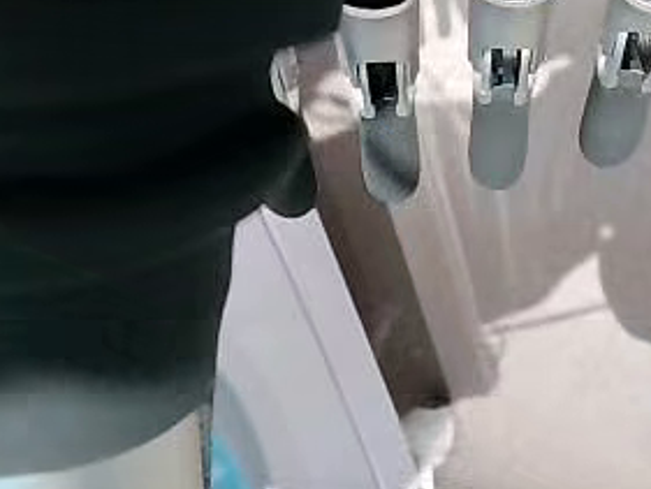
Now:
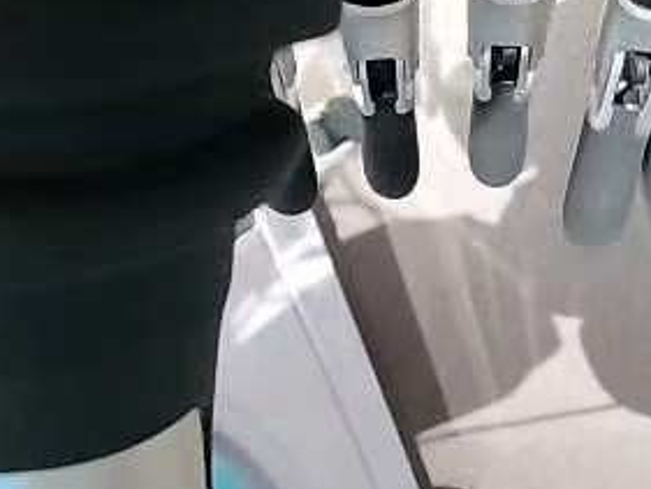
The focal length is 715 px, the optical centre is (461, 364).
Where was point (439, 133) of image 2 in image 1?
hidden
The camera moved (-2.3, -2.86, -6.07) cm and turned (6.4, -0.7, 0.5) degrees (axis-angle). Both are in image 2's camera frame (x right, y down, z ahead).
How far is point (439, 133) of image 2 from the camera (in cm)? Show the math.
In image 1: hidden, so can't triangulate
Depth ≈ 81.6 cm
